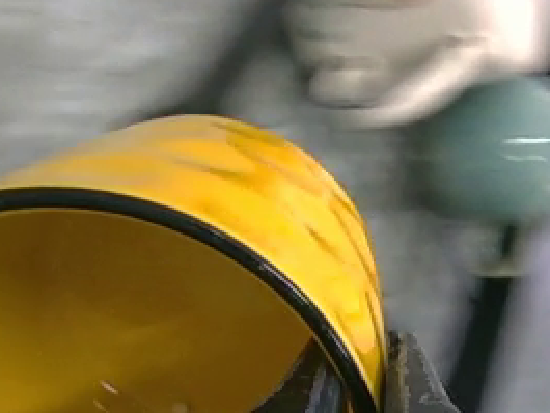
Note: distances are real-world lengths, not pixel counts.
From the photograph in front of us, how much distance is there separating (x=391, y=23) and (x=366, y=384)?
35.1cm

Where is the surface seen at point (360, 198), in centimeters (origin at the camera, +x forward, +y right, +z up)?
(51.5, 5.5, 0.5)

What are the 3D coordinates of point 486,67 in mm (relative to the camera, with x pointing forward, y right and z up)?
(437, 116, 76)

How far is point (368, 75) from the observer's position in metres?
0.451

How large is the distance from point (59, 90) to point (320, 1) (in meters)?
0.159

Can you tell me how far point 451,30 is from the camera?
1.376 ft

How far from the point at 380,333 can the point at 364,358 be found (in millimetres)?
14

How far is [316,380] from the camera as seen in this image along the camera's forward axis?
0.370 ft

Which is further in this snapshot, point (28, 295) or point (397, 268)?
point (397, 268)

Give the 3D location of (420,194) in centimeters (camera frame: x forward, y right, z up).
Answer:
(57.1, 10.4, 0.9)

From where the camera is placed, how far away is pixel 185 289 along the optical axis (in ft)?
0.595

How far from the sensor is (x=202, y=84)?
37.6cm

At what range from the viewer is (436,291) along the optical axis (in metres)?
0.574

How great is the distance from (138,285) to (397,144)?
0.399m

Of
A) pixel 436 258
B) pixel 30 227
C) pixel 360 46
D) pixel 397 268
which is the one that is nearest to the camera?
pixel 30 227

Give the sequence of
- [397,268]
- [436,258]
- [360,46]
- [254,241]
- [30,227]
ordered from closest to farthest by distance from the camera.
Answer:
[254,241]
[30,227]
[360,46]
[397,268]
[436,258]

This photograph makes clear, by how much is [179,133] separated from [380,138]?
40.8 cm

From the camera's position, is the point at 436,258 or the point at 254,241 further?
the point at 436,258

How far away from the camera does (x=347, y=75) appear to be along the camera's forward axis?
456 mm

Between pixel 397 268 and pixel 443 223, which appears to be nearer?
pixel 397 268

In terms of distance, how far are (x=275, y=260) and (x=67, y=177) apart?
3.1 cm

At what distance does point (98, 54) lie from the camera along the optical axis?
39.6cm

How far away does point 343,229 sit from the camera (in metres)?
0.148
